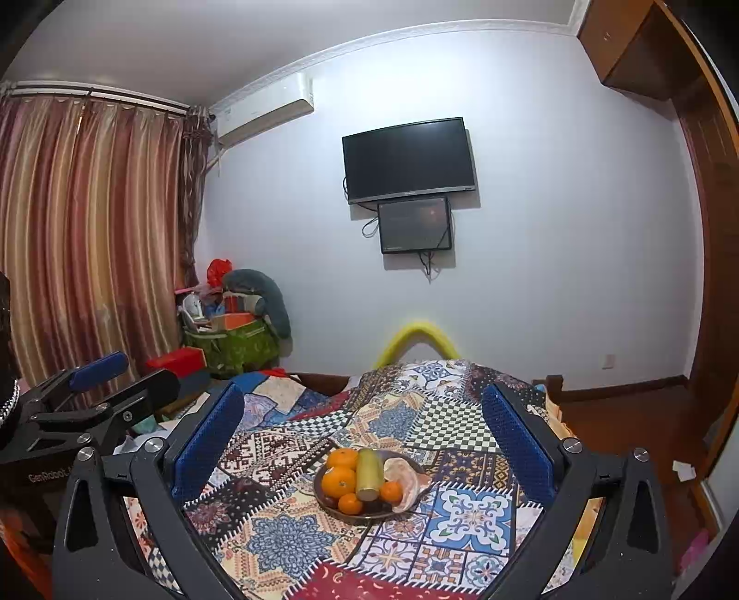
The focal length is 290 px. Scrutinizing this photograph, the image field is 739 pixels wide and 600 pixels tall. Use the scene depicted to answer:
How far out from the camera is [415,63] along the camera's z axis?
4.290 ft

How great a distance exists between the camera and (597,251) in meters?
1.18

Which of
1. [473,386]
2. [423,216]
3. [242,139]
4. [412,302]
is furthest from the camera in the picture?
[242,139]

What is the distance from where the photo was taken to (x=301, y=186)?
1762mm

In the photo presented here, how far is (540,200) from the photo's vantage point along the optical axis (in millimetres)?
1265

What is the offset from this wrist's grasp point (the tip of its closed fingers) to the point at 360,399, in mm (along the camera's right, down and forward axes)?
(-2, 237, 681)

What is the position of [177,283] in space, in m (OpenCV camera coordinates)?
(-1.405, -0.180, 1.856)

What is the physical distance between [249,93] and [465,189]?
1.87 meters

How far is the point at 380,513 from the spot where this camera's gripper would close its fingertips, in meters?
0.36

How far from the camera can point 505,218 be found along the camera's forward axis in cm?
136.5

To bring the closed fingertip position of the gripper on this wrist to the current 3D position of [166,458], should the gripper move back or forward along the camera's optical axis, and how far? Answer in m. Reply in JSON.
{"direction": "back", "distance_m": 0.066}

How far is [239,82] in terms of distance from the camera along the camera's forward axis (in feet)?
5.33

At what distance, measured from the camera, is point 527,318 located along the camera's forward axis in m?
1.43

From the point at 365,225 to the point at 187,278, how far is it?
145.8 cm

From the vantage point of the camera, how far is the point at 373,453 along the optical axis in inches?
17.58

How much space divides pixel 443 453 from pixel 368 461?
0.18 meters

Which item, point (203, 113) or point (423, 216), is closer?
point (423, 216)

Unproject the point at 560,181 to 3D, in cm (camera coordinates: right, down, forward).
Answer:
(110.8, -69.6, 119.2)

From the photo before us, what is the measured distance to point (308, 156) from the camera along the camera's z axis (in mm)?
1702

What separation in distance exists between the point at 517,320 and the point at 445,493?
132.0 centimetres

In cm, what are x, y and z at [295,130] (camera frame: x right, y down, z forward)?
(-45.8, -123.3, 169.7)

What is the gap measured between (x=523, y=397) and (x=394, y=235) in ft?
3.65

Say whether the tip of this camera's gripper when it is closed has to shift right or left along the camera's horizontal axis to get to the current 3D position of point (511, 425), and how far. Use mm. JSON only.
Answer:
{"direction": "right", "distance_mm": 55}

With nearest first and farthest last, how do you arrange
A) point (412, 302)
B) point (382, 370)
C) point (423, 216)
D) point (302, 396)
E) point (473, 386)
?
point (473, 386) < point (382, 370) < point (302, 396) < point (423, 216) < point (412, 302)

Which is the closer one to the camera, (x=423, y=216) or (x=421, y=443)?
(x=421, y=443)

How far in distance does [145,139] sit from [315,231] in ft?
5.24

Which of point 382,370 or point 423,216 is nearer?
point 382,370
